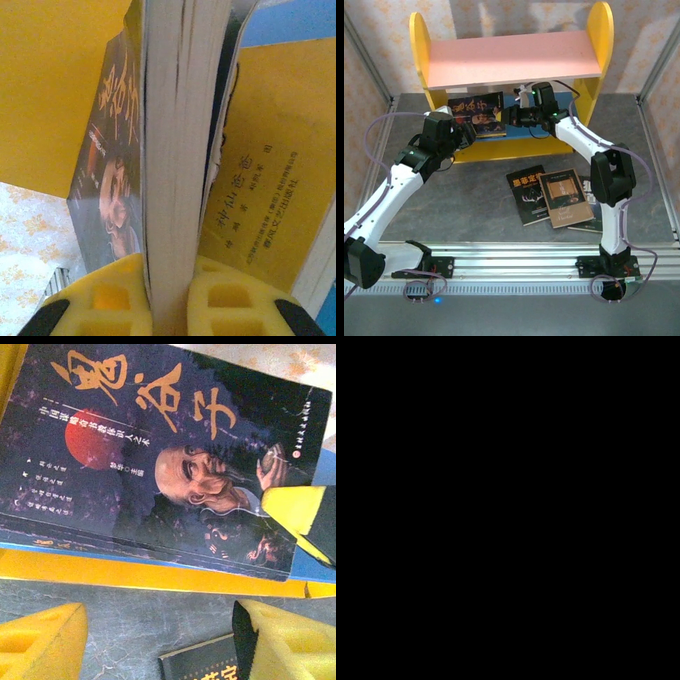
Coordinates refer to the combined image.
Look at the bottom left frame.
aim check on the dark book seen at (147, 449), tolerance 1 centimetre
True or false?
False
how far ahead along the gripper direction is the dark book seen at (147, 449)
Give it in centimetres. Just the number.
10.6
